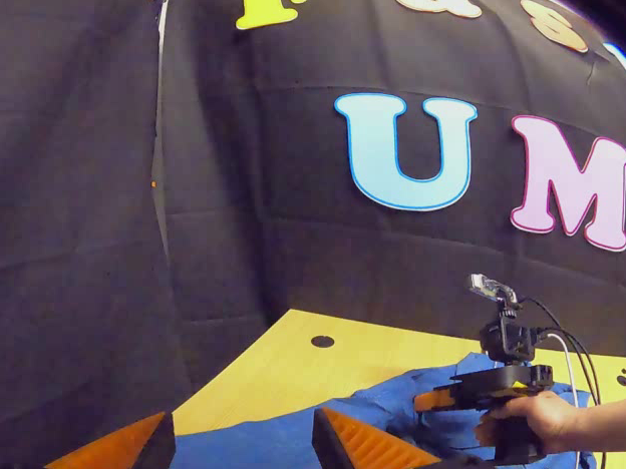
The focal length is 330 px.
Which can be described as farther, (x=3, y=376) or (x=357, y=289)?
(x=357, y=289)

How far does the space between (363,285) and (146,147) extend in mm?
733

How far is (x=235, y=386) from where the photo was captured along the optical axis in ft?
1.555

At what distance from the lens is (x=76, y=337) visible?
56.5 cm

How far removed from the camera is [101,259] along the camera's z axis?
2.171 ft

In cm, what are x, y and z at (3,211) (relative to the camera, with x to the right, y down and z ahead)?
(-63.3, -9.5, 44.4)

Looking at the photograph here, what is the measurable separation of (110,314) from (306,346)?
0.498m

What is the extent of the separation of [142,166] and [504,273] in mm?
1000

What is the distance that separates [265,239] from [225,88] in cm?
47.7

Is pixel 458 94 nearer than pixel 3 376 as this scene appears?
No

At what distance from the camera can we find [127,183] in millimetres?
746

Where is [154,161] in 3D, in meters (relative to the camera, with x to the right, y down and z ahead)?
(-0.445, -0.261, 0.844)

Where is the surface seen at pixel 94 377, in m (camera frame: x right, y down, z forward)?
(-0.532, 0.393, 0.583)

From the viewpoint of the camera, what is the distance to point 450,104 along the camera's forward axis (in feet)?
2.096

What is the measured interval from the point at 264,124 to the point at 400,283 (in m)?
0.555

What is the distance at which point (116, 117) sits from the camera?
712 mm

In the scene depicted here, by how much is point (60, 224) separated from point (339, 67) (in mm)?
777

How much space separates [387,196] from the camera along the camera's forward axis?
0.737 m

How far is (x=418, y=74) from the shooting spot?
2.091 ft

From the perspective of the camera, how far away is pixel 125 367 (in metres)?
0.674
